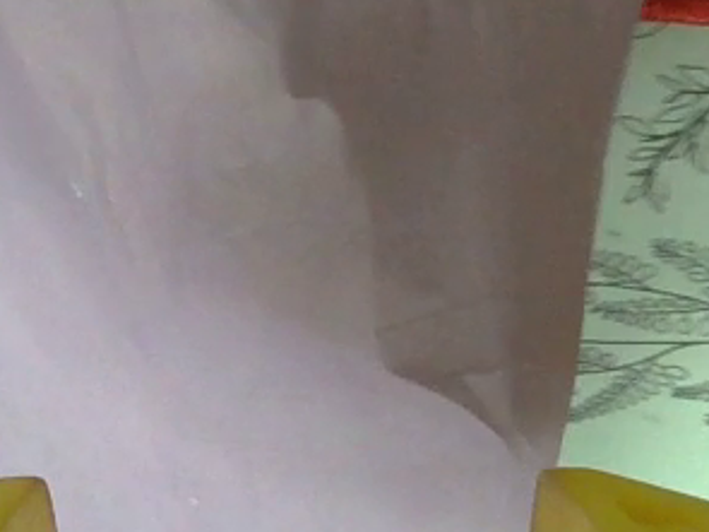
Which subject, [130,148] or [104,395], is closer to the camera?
[130,148]

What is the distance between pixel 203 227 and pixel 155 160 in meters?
0.014

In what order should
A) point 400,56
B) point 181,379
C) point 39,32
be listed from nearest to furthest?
point 400,56 → point 39,32 → point 181,379

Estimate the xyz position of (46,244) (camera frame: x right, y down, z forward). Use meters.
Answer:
(-0.061, -0.004, 0.183)

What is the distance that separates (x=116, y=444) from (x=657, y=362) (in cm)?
11.5

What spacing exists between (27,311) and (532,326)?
0.106 meters

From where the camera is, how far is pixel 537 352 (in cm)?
15.6

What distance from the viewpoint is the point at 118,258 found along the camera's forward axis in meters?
0.176

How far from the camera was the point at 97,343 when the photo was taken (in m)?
0.192

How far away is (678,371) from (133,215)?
96 mm

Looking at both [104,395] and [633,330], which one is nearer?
[633,330]

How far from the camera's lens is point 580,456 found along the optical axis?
0.172 metres

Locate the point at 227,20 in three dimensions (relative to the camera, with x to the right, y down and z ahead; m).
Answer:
(-0.019, -0.037, 0.139)

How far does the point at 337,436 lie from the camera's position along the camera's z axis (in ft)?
0.583

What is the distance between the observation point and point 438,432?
168mm

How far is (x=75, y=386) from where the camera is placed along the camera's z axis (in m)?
0.202

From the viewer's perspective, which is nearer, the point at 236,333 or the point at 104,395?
the point at 236,333

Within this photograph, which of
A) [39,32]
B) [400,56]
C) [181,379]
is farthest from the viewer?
[181,379]

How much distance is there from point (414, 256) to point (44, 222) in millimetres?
77

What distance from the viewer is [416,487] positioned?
0.177 m

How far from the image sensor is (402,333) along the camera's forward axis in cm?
15.9

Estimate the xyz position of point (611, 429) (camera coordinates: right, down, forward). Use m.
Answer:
(0.043, 0.027, 0.166)

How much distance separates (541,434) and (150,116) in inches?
3.35
